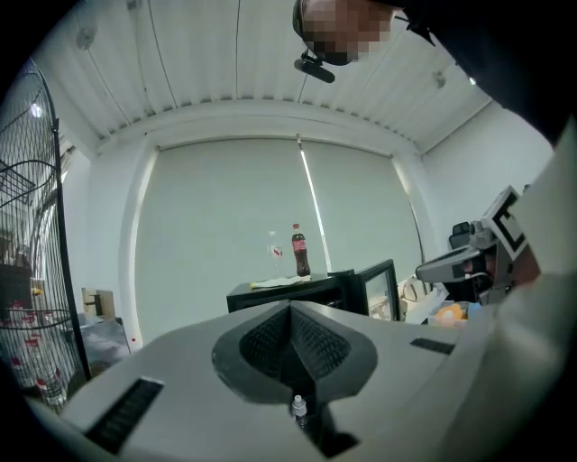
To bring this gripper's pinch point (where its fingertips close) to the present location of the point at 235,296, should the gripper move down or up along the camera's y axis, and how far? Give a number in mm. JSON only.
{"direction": "down", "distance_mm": 125}

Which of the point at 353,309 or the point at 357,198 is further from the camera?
the point at 357,198

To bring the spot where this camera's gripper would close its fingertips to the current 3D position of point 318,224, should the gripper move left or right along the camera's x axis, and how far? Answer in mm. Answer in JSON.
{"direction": "right", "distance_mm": 291}

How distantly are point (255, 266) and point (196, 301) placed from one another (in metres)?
0.597

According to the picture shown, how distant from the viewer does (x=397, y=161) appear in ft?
6.408

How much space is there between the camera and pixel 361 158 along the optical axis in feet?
5.827

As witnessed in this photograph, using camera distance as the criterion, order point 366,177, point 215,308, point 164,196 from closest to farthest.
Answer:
point 215,308 → point 164,196 → point 366,177

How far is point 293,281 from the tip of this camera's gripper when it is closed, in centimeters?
32.5

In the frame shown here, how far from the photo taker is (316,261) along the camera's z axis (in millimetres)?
1241

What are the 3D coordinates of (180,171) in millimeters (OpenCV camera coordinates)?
(-1171, -657, 1178)

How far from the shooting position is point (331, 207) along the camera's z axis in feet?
4.671

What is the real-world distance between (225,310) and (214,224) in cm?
75.1

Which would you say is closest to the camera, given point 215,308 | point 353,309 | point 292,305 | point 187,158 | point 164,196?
point 292,305

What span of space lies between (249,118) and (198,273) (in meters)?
1.788

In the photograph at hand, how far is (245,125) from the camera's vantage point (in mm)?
1379

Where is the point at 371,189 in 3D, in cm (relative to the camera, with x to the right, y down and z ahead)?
(113.3, -57.9, 164.6)

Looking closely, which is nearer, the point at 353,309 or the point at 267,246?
the point at 353,309

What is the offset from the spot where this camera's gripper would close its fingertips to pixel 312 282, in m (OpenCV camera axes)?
(0.065, 0.104, 0.294)

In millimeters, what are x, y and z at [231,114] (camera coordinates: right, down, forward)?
(-690, -1421, 1256)

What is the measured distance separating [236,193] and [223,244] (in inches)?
19.72

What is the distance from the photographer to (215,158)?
51.01 inches

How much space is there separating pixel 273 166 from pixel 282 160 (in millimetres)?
150

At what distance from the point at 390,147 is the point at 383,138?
0.256 metres

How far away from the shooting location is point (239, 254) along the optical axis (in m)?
1.114

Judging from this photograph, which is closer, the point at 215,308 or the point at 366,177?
the point at 215,308

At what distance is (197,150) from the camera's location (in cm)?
128.3

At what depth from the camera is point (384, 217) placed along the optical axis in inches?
62.15
